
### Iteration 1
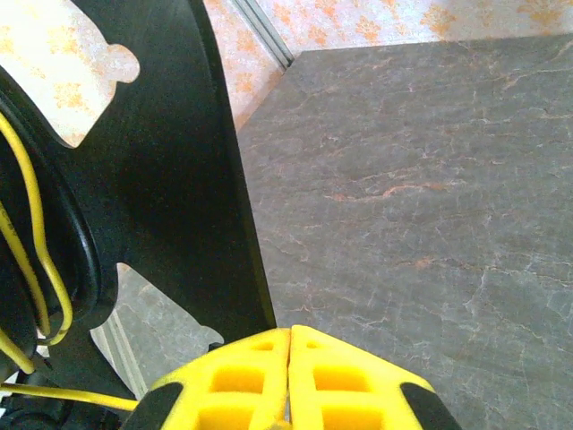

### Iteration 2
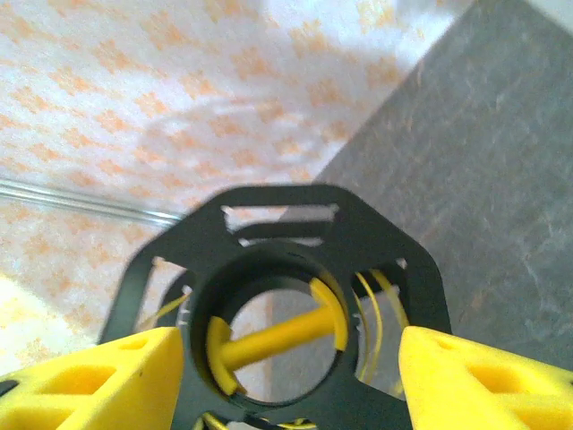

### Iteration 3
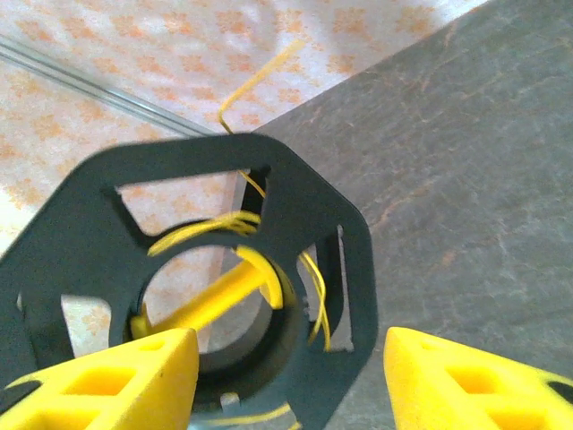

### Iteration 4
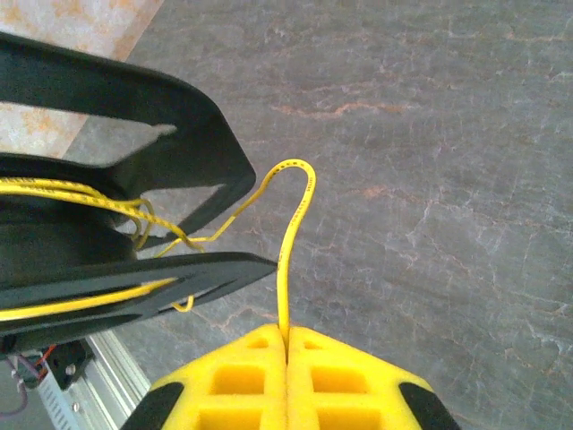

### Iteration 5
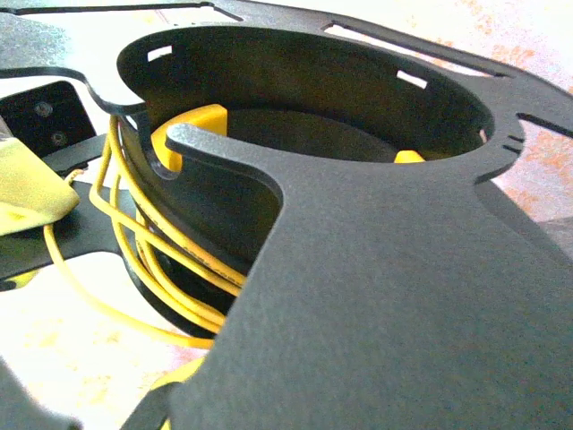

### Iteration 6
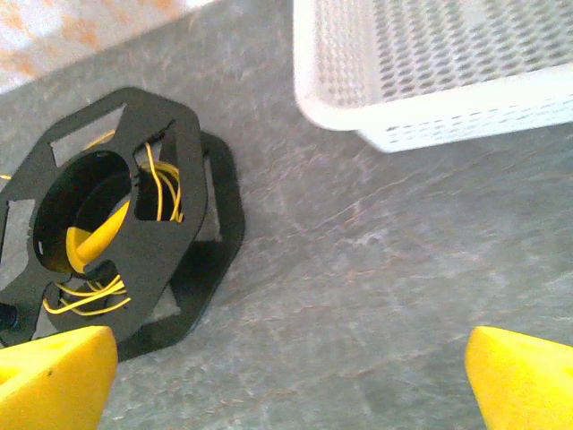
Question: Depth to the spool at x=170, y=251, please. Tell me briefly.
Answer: Looks like 10 inches.

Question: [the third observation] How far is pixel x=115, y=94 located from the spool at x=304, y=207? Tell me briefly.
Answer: Around 28 inches, point to point.

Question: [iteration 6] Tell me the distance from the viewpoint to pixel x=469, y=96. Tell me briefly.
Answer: Maybe 7 inches.

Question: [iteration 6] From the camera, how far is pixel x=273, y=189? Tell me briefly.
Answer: Estimated at 13 inches.

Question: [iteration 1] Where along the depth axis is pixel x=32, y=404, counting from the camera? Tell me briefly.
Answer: Roughly 17 inches from the viewpoint.

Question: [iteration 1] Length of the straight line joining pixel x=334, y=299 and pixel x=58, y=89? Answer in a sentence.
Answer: That's roughly 25 inches.

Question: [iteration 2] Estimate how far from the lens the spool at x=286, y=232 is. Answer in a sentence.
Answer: It's roughly 14 inches from the lens.

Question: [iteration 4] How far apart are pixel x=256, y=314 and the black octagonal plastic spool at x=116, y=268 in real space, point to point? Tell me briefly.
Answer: Approximately 13 inches.

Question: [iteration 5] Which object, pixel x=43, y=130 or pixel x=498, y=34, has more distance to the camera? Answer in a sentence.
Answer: I think pixel x=498, y=34.

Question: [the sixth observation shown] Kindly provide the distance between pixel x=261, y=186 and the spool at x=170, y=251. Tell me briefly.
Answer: About 4 inches.

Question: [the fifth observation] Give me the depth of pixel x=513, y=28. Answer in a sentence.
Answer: The depth is 16 inches.

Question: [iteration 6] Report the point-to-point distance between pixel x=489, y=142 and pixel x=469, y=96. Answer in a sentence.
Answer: It comes to 4 inches.

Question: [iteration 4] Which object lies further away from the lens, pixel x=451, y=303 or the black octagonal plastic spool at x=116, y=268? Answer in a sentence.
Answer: The more distant is pixel x=451, y=303.

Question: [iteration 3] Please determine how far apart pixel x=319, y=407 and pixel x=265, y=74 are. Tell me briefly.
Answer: Estimated: 23 inches.

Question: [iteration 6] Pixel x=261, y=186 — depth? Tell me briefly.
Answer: Roughly 13 inches from the viewpoint.

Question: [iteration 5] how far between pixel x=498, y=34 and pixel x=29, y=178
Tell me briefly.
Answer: Roughly 19 inches in a straight line.

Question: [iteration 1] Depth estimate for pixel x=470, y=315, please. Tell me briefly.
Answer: About 13 inches.

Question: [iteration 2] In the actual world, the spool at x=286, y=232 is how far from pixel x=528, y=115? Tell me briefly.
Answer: Close to 10 inches.

